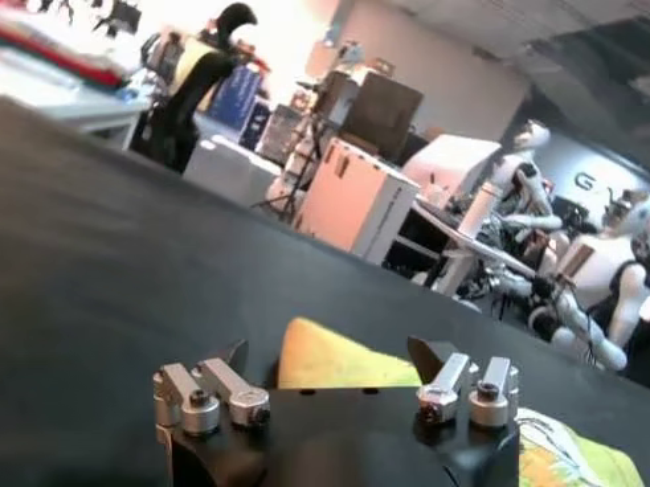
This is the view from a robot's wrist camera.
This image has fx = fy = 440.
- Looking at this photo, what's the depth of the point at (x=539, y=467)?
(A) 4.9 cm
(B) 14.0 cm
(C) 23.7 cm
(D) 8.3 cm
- C
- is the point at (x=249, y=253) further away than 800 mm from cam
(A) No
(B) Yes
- A
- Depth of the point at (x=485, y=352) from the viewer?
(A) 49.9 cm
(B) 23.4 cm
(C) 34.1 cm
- A
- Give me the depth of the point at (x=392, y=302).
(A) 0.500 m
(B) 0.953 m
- A
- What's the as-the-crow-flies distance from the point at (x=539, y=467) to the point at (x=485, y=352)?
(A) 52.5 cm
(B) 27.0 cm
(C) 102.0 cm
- B
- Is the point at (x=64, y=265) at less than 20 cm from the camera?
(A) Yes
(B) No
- B
